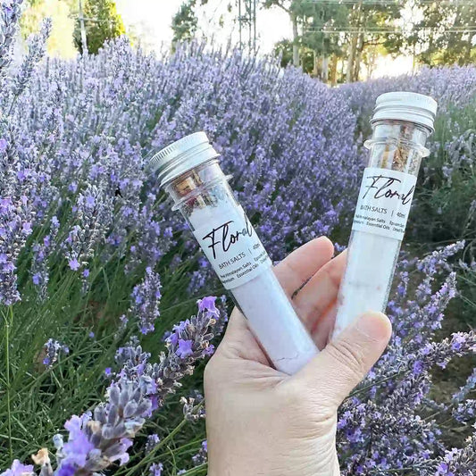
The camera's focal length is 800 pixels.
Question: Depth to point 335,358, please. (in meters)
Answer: The camera sees point 335,358 at a depth of 0.373 meters.

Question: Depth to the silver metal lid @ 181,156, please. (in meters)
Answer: The camera sees the silver metal lid @ 181,156 at a depth of 0.380 meters.

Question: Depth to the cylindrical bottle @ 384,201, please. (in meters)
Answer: The camera sees the cylindrical bottle @ 384,201 at a depth of 0.395 meters.

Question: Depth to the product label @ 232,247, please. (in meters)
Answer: The camera sees the product label @ 232,247 at a depth of 0.391 meters.

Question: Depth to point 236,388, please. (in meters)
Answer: The camera sees point 236,388 at a depth of 0.393 meters.

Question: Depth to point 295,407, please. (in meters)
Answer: The camera sees point 295,407 at a depth of 0.359 meters.

